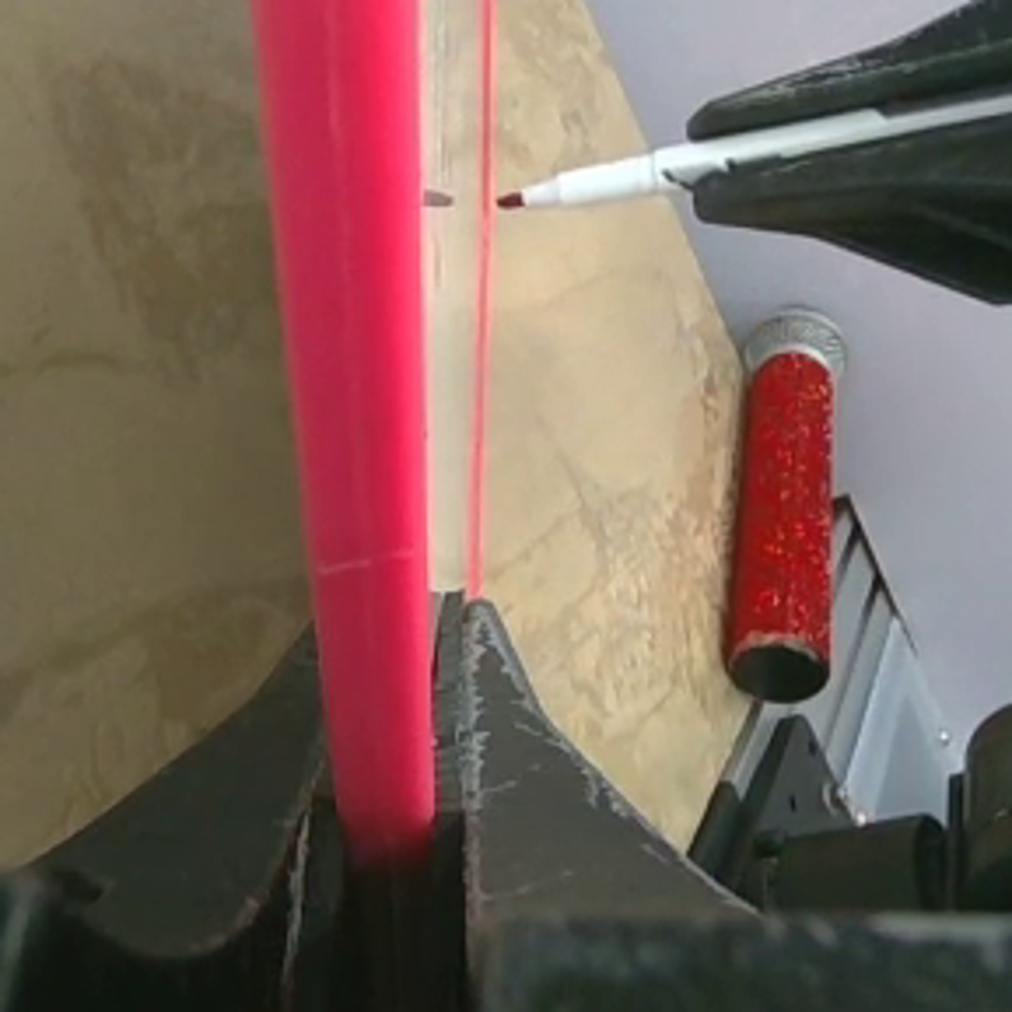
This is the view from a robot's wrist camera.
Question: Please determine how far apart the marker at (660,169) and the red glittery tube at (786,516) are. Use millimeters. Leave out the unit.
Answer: 333

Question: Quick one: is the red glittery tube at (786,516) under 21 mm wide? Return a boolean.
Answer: False

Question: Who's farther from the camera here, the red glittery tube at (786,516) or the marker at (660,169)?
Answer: red glittery tube

